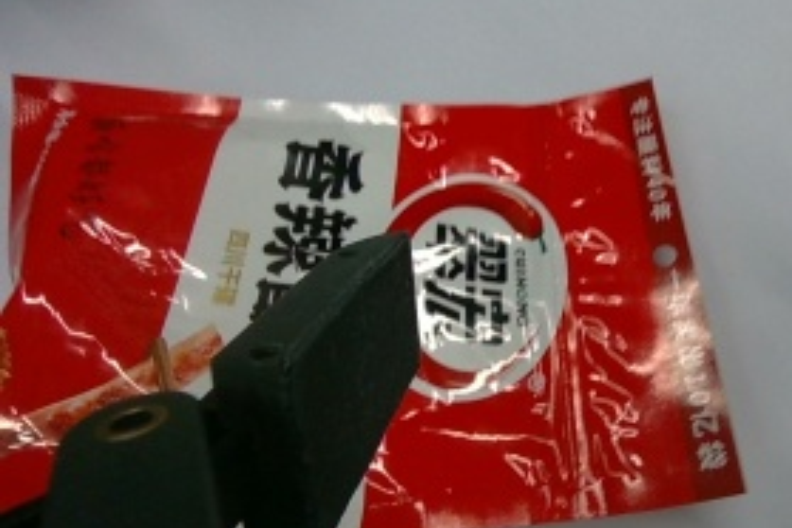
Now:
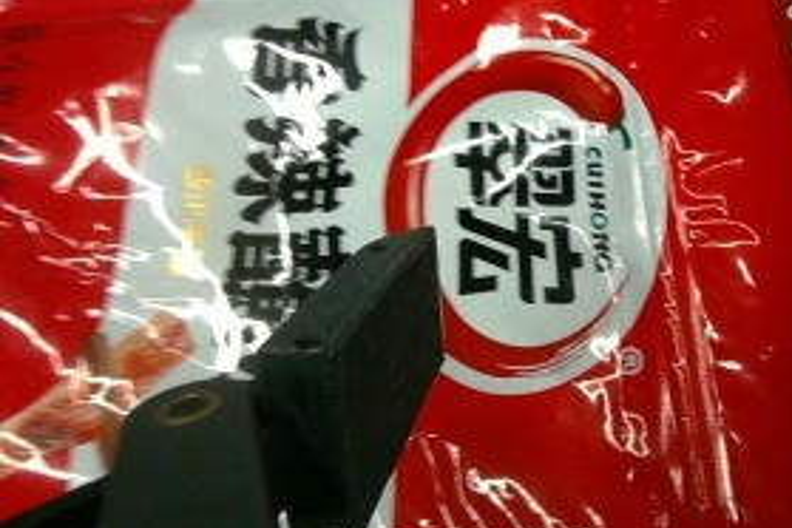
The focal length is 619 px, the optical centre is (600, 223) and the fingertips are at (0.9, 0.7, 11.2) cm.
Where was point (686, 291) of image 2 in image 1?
[576, 345]
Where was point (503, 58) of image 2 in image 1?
[462, 184]
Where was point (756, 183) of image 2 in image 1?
[624, 286]
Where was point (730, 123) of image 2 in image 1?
[610, 247]
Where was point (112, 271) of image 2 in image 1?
[169, 297]
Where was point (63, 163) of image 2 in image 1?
[139, 218]
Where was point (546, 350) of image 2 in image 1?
[480, 374]
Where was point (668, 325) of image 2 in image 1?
[563, 363]
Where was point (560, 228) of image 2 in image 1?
[496, 297]
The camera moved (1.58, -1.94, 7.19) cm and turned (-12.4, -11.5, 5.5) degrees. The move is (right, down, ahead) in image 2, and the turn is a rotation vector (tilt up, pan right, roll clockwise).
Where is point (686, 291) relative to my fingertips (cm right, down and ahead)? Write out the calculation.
Match in image 1: (576, 345)
Lens distortion: small
With the camera's turn undone = (576, 345) rotated by (12.4, 11.5, -5.5) degrees = (706, 206)
Disparity in y = 206 − 291 = -85 px
Pixels from centre = 206 − 223 = -17 px
Depth = (focal length × move down − pixels from centre × move ahead) / disparity = (619 × (-1.94) − (-17) × 7.19) / (-85) = (-1200.86 − (-122.23)) / (-85) = -1078.63 / (-85) = 12.7 cm
Right of the camera = (x − centre x) × depth / focal length = (686 − 600) × 12.7 / 619 = 1.8 cm
Down from the camera = (y − centre y) × depth / focal length = (291 − 223) × 12.7 / 619 = 1.4 cm
Offset = (right, down, depth) − fingertips = (1.8, 1.4, 12.7) − (0.9, 0.7, 11.2) = (0.9, 0.7, 1.5) cm
Between the fingers? maybe
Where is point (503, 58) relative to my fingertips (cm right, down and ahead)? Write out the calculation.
Match in image 1: (462, 184)
Lens distortion: small
With the camera's turn undone = (462, 184) rotated by (12.4, 11.5, -5.5) degrees = (577, 56)
Disparity in x = 577 − 503 = 74 px
Pixels from centre = 577 − 600 = -23 px
Depth = (focal length × move right − pixels from centre × move ahead) / disparity = (619 × 1.58 − (-23) × 7.19) / 74 = (978.02 − (-165.37)) / 74 = 1143.39 / 74 = 15.5 cm
Right of the camera = (x − centre x) × depth / focal length = (503 − 600) × 15.5 / 619 = -2.4 cm
Down from the camera = (y − centre y) × depth / focal length = (58 − 223) × 15.5 / 619 = -4.1 cm
Offset = (right, down, depth) − fingertips = (-2.4, -4.1, 15.5) − (0.9, 0.7, 11.2) = (-3.3, -4.8, 4.3) cm
Between the fingers? no
